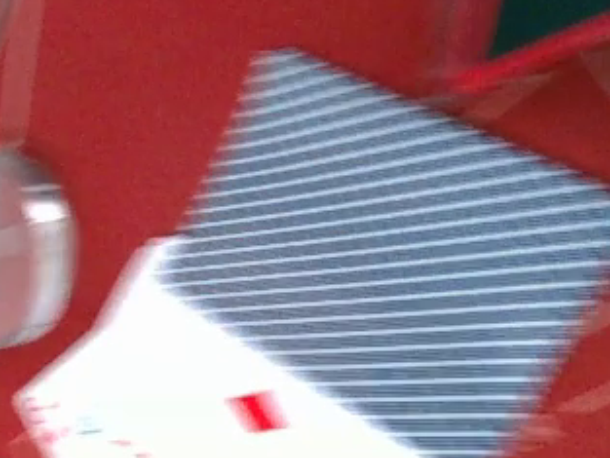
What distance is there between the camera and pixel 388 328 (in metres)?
0.163

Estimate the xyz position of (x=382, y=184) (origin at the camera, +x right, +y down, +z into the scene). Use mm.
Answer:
(16, -9, 165)

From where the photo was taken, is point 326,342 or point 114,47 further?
point 114,47

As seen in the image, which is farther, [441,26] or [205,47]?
[205,47]

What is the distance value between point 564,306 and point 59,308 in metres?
0.133

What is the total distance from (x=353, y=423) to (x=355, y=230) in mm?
42

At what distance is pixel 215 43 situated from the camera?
186mm

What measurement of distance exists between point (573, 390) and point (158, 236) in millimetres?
101

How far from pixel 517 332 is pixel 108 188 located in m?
0.110

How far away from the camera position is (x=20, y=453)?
0.719ft

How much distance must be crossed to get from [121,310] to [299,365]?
52mm

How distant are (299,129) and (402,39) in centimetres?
2.9

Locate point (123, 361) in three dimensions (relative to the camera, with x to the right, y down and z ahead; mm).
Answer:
(-47, 35, 193)

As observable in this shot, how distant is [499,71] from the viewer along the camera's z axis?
154 millimetres

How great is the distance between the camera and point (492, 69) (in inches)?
6.08

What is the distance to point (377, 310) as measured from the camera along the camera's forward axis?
6.47 inches

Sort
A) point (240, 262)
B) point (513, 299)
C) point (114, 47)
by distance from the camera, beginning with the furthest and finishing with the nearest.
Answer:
point (114, 47) → point (240, 262) → point (513, 299)

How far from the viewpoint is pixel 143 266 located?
193 mm

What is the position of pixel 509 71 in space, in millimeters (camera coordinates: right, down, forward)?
(38, -30, 154)

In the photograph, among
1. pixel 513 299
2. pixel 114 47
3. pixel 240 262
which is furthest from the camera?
pixel 114 47

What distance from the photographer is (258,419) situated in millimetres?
175

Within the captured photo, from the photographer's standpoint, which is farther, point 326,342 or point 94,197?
point 94,197

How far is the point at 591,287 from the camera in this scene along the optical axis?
0.149 m
